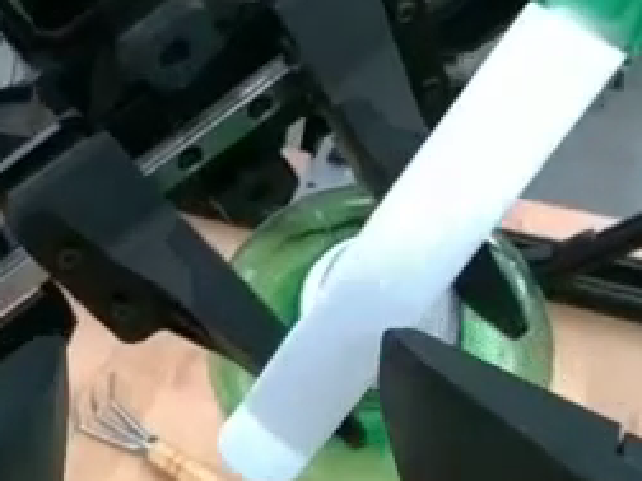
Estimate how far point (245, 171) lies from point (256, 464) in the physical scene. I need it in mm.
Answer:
Around 104 millimetres
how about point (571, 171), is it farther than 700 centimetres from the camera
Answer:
Nope
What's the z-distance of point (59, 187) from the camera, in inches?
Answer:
Around 6.2 inches
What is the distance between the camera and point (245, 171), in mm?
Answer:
Around 208 millimetres
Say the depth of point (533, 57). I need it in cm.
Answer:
Around 11.3 centimetres
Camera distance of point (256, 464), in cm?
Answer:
Around 11.6 centimetres
